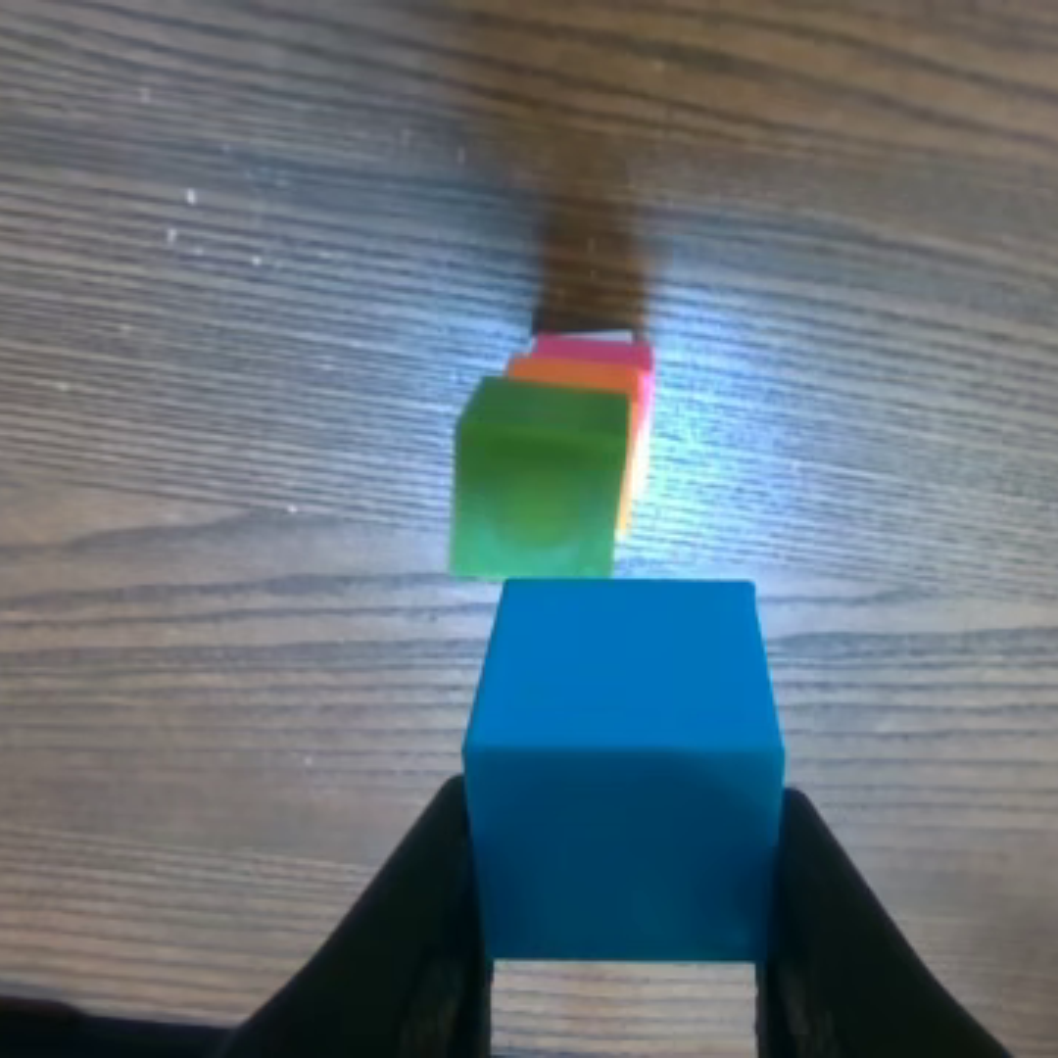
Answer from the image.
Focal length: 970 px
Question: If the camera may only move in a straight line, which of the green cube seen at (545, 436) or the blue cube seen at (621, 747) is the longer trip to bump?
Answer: The green cube

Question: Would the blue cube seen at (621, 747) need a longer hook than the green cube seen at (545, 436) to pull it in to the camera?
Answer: No

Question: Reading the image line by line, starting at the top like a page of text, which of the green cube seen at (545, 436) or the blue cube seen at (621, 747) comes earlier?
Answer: The green cube

